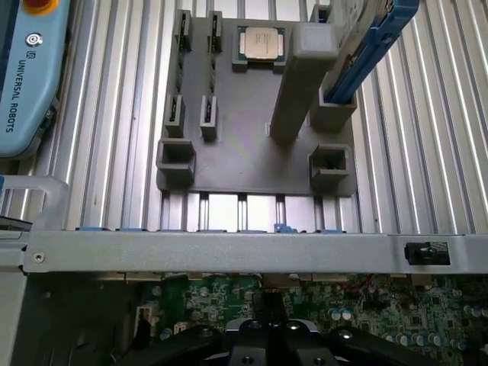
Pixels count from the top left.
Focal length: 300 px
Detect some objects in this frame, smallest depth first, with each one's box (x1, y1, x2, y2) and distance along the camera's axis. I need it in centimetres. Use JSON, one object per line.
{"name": "metal server chassis", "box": [0, 176, 488, 274], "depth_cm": 12.5}
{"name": "blue and silver module", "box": [322, 0, 420, 104], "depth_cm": 21.5}
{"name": "green circuit board", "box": [141, 275, 488, 365], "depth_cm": 26.5}
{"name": "blue and silver module", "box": [0, 0, 69, 159], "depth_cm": 31.1}
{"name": "CPU processor chip", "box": [239, 27, 284, 62], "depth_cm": 34.0}

